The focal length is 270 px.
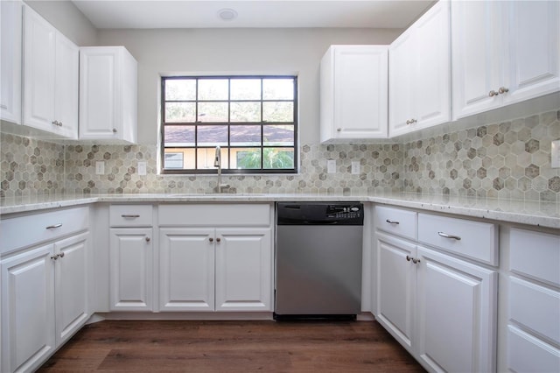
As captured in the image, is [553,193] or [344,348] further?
[344,348]

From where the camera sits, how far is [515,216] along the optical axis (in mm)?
946

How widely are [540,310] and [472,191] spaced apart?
3.73ft

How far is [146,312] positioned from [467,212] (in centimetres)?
213

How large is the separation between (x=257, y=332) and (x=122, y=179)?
1.81m

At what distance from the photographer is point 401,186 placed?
2615 millimetres

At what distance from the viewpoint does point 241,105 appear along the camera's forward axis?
270 cm

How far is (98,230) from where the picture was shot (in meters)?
1.96

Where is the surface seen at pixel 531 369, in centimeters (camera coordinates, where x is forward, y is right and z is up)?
(92, 85, -62)

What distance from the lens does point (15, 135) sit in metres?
1.92

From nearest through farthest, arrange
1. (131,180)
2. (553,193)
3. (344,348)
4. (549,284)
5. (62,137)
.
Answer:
(549,284) → (553,193) → (344,348) → (62,137) → (131,180)

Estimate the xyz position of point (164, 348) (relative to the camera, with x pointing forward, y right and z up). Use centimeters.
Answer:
(169, -71, -100)

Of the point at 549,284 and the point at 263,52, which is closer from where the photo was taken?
the point at 549,284

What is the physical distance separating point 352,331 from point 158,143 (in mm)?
2282

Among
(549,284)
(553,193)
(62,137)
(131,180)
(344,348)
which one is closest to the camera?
(549,284)

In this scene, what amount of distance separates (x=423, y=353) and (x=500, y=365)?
1.48ft

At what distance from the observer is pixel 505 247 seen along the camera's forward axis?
1.03 m

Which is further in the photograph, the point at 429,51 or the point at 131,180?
the point at 131,180

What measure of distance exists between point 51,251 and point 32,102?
3.09 feet

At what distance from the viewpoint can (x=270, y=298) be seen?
1.99m

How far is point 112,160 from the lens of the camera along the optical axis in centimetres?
254

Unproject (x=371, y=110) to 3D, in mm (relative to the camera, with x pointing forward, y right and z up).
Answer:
(2260, 756, 626)

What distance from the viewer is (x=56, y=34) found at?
192 cm
